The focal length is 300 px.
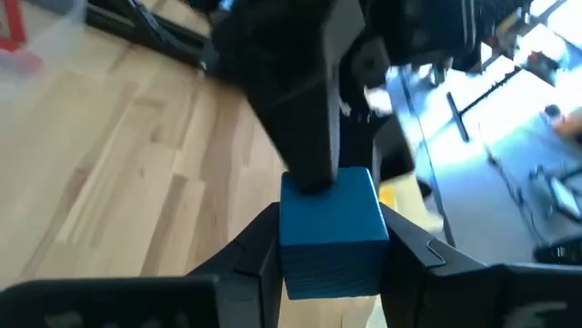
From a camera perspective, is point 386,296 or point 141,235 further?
point 141,235

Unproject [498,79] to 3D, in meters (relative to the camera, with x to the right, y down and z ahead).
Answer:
(2.079, -0.874, 3.006)

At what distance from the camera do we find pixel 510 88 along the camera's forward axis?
4.021 metres

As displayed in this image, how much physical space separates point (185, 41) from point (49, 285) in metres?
0.573

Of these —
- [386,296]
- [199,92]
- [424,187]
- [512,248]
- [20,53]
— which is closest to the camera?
[386,296]

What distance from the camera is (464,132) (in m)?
3.156

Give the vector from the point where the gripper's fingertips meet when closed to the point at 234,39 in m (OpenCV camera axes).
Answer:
(-0.036, -0.069, 0.008)

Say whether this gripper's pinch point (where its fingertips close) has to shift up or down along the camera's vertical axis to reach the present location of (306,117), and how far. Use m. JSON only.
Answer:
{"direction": "up", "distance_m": 0.034}

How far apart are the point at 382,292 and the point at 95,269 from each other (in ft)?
1.065

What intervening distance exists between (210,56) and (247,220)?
29.8cm

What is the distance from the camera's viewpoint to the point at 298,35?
114 mm

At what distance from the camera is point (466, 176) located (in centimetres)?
268.0

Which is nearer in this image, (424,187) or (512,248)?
(424,187)

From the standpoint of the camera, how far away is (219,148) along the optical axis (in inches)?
17.88

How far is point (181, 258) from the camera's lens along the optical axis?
0.345 metres

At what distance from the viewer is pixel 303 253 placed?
7.7 cm

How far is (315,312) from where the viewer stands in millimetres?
385

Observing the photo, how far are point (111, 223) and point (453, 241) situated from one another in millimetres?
2240

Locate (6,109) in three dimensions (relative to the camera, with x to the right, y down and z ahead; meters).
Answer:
(-0.341, -0.064, 0.342)

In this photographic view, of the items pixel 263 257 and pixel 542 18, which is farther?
pixel 542 18

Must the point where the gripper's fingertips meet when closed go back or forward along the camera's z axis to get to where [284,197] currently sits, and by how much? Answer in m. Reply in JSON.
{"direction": "back", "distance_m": 0.020}

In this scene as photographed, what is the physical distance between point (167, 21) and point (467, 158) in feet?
9.993

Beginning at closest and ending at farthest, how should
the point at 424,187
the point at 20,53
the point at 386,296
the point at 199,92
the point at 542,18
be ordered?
the point at 386,296, the point at 20,53, the point at 199,92, the point at 424,187, the point at 542,18

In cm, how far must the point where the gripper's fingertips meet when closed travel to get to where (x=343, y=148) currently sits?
5.1

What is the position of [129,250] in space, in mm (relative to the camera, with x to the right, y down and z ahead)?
(-186, 95, 324)

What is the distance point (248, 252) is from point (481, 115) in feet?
13.652

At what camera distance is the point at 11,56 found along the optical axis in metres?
0.318
